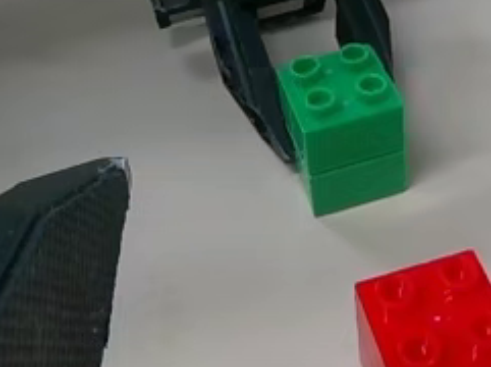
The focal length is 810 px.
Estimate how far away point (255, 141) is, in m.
0.271
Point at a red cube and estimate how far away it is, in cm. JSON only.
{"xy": [443, 353], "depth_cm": 16.8}
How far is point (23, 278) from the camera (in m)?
0.070
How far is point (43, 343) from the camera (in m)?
0.073
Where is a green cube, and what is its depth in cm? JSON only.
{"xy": [343, 105], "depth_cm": 22.6}
